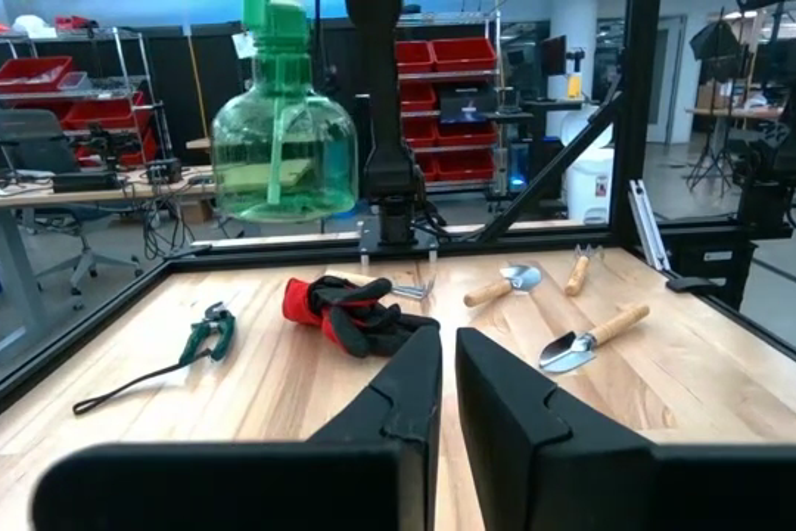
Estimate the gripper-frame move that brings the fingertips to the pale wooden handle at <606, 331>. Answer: 19.1 centimeters right; 16.6 centimeters down; 33.5 centimeters forward.
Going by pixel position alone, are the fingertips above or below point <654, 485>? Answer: Above.
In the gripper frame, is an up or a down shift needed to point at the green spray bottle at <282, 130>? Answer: Up.
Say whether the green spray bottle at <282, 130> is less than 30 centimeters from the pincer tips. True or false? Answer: True.
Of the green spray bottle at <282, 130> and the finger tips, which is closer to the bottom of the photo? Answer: The finger tips.
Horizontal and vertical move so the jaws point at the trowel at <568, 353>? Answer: 14.4 centimeters right; 17.5 centimeters down.
